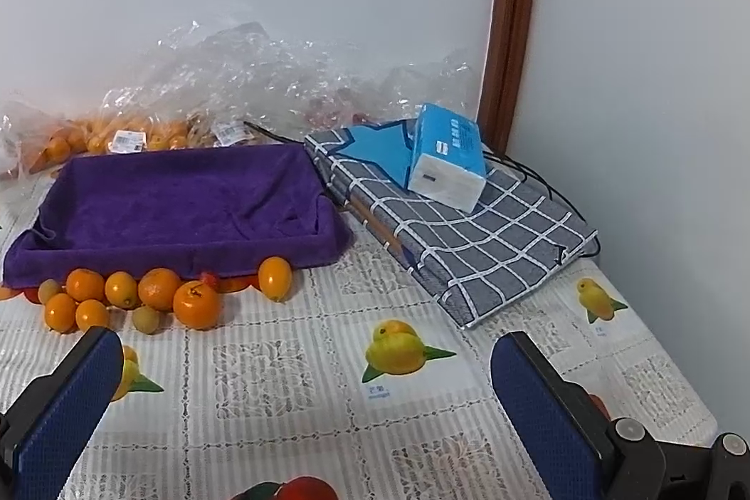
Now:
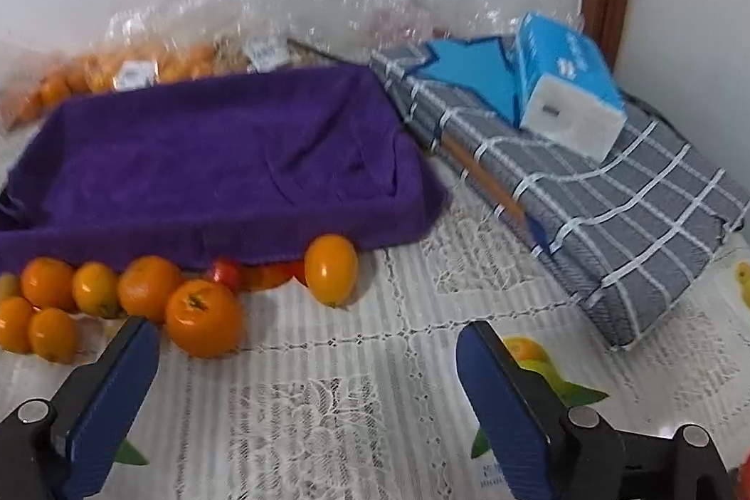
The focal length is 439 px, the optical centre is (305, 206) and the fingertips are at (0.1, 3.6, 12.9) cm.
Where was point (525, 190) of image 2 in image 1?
[401, 230]
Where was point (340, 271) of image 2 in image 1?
[280, 279]
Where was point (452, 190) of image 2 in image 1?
[357, 233]
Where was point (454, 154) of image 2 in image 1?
[358, 209]
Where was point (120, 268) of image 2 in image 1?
[139, 275]
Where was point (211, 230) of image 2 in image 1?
[199, 253]
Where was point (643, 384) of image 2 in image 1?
[484, 350]
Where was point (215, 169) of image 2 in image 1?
[194, 217]
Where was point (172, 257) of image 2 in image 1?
[174, 269]
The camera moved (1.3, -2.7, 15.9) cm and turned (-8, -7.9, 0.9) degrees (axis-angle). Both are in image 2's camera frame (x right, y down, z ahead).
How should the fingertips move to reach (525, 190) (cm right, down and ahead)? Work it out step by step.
In image 1: (401, 230)
Lens distortion: too large to triangulate
Depth by eye ≈ 25.6 cm
Right of the camera ≈ 14.1 cm
Down from the camera ≈ -1.0 cm
From the fingertips = (right, down, depth) - fingertips = (14.1, -1.0, 25.6) - (0.1, 3.6, 12.9) = (14.0, -4.6, 12.7) cm
Between the fingers? no
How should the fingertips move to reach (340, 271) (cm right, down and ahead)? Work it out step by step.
In image 1: (280, 279)
Lens distortion: small
Corrected for the turn = (280, 279) rotated by (8, 7.9, -0.9) degrees = (341, 217)
Shift in y = 217 - 271 = -54 px
Pixels from centre = 217 - 206 = 11 px
Depth = (focal length * move down - pixels from centre * move ahead) / shift = (439 * (-2.7) - 11 * 15.9) / (-54) = (-1185.3 - 174.9) / (-54) = -1360.2 / (-54) = 25.2 cm
Right of the camera = (x - centre x) * depth / focal length = (340 - 305) * 25.2 / 439 = 2.0 cm
Down from the camera = (y - centre y) * depth / focal length = (271 - 206) * 25.2 / 439 = 3.7 cm
From the fingertips = (right, down, depth) - fingertips = (2.0, 3.7, 25.2) - (0.1, 3.6, 12.9) = (1.9, 0.1, 12.3) cm
Between the fingers? no
